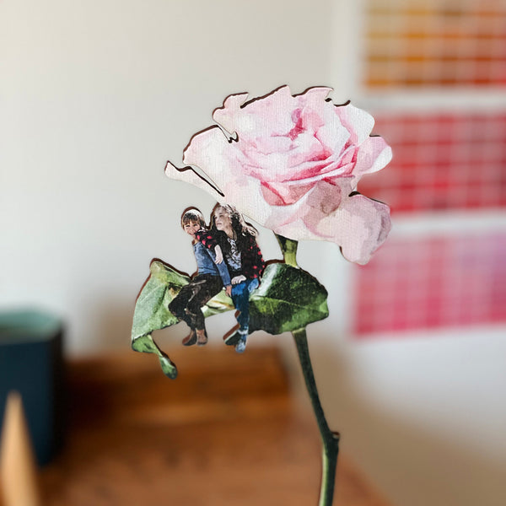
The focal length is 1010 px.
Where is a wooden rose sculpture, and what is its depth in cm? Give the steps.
Position in the image: (287, 201)
Edge pixels: (304, 93), (320, 504)
Span in pixels = sqrt((320 - 304)^2 + (504 - 93)^2) = 411 px
Physical span: about 16.5 cm
Depth = focal length * physical span / span in pixels = 1010 * 16.5 / 411 = 40.5 cm
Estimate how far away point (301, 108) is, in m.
0.401
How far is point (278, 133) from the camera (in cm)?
40.0
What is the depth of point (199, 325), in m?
0.404
